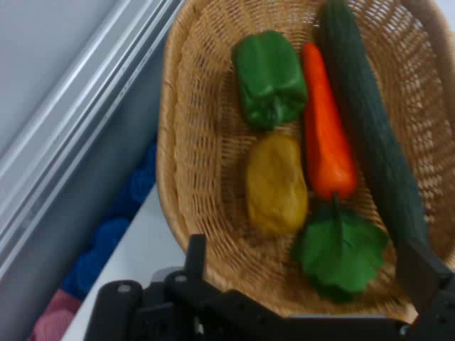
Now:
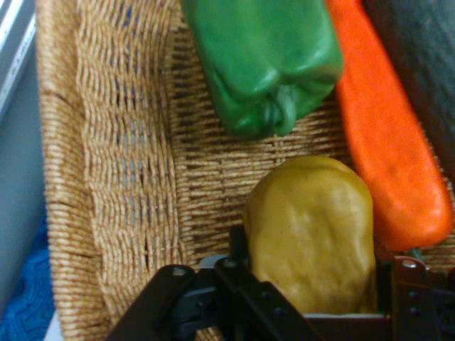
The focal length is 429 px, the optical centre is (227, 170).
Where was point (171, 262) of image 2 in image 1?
[207, 188]
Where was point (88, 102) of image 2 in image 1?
[179, 95]
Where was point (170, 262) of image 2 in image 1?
[207, 188]
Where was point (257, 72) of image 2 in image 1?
[262, 86]
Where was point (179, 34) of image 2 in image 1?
[228, 74]
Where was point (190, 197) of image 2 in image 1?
[222, 156]
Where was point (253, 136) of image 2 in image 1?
[260, 128]
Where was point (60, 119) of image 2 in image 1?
[169, 96]
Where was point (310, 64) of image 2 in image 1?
[287, 85]
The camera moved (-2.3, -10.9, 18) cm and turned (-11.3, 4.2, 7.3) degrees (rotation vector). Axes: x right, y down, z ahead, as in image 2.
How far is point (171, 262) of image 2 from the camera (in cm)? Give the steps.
Same point in image 1: (207, 188)
Lens distortion: small
Without the rotation = (207, 188) rotated by (11.3, -4.2, -7.3) degrees = (172, 107)
Parallax in y = 107 - 262 = -155 px
Pixels from centre = 107 - 170 = -63 px
Depth = (focal length * move down - pixels from centre * move ahead) / parallax = (429 * (-10.9) - (-63) * 18) / (-155) = (-4676.1 - (-1134)) / (-155) = -3542.1 / (-155) = 22.9 cm
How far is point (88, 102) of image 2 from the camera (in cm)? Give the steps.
Same point in image 1: (179, 95)
Lens distortion: small
Without the rotation = (179, 95) rotated by (11.3, -4.2, -7.3) degrees = (128, 12)
Parallax in y = 12 - 102 = -90 px
Pixels from centre = 12 - 170 = -158 px
Depth = (focal length * move down - pixels from centre * move ahead) / parallax = (429 * (-10.9) - (-158) * 18) / (-90) = (-4676.1 - (-2844)) / (-90) = -1832.1 / (-90) = 20.4 cm
